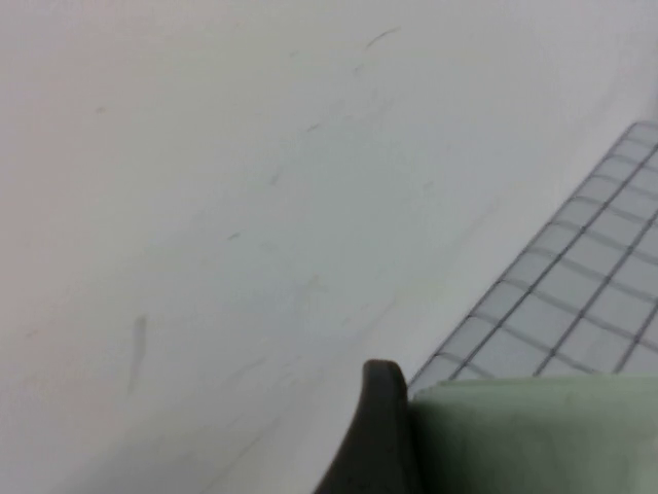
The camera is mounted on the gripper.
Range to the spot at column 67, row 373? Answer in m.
approximately 0.185 meters

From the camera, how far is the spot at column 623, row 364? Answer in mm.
approximately 447 millimeters

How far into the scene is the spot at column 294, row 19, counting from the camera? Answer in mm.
approximately 204 millimeters

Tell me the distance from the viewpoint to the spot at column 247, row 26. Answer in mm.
approximately 190 millimeters

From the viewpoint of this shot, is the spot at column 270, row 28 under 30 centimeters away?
yes

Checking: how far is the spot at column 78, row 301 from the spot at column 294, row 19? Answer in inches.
approximately 4.4 inches

